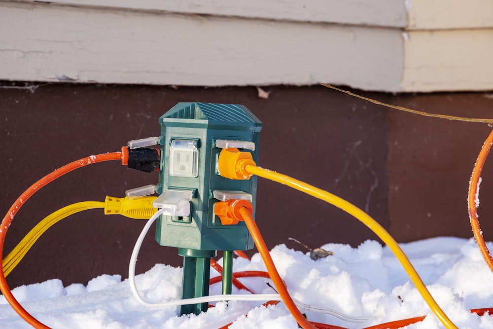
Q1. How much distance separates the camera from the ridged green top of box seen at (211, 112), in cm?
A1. 88.9

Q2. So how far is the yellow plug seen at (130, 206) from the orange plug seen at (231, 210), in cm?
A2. 13.4

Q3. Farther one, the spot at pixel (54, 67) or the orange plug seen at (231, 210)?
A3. spot at pixel (54, 67)

